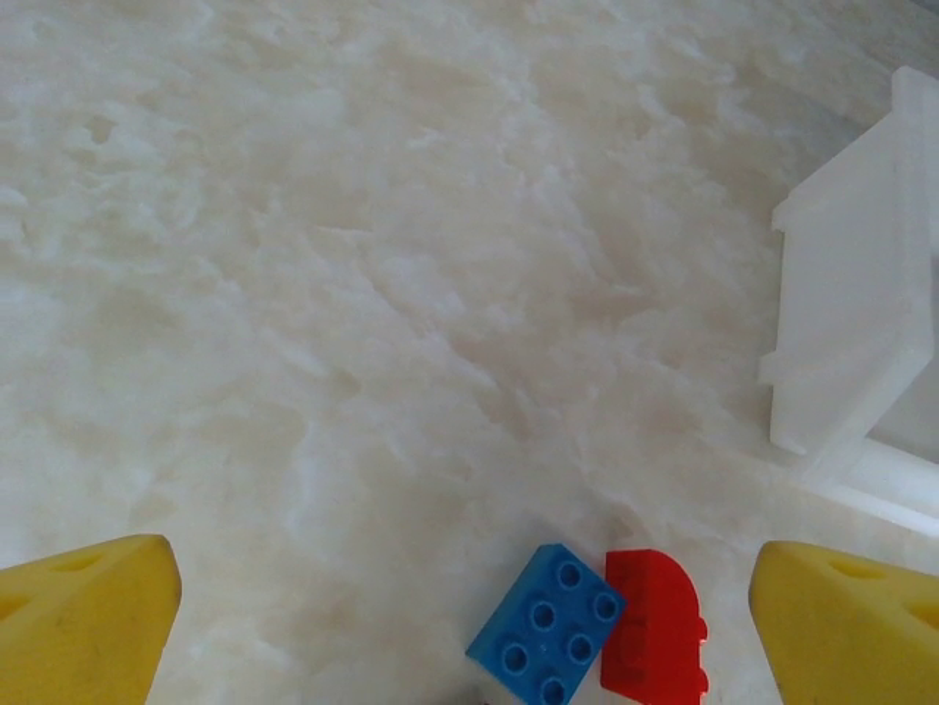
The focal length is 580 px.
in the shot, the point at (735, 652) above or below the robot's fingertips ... Below.
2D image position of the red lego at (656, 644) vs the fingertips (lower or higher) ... Lower.
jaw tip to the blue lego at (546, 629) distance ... 11.1 centimetres.
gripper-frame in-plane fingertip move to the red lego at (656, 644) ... Right 6.4 centimetres / down 9.6 centimetres.
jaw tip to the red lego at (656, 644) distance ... 12.9 centimetres.
